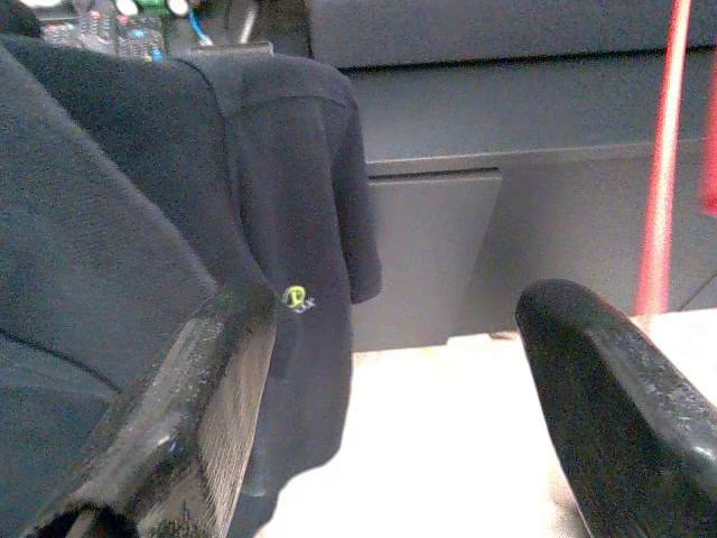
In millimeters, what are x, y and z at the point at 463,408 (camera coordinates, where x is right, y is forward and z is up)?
(179, 820, -251)

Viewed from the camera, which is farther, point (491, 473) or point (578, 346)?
point (491, 473)

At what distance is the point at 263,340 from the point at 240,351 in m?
0.015

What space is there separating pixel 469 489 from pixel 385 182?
57.9 cm

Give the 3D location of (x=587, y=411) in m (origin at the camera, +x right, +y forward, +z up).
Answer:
(0.035, 0.072, -0.023)

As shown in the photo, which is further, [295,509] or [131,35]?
[295,509]

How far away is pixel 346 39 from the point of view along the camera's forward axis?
467mm

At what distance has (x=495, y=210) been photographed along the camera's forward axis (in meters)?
0.455

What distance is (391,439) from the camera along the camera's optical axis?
79.0cm

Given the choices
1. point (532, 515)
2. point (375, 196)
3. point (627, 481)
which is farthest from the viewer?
point (532, 515)

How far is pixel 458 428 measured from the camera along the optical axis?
800 millimetres

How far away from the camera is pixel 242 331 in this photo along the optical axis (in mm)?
75

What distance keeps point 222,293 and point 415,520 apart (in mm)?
754

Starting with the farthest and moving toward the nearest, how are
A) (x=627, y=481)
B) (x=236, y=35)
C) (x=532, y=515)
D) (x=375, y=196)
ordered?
1. (x=532, y=515)
2. (x=236, y=35)
3. (x=375, y=196)
4. (x=627, y=481)

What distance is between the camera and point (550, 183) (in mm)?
438

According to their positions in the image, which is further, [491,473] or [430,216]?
[491,473]

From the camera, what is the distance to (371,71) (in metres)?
0.470

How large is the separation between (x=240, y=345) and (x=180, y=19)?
22.71 inches

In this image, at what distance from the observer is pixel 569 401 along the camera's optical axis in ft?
0.254

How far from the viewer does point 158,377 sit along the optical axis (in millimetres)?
63

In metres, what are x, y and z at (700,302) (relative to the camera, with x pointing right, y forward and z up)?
(0.525, 0.710, -0.052)

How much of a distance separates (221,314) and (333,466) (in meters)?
0.763

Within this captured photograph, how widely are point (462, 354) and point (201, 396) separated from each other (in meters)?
0.856
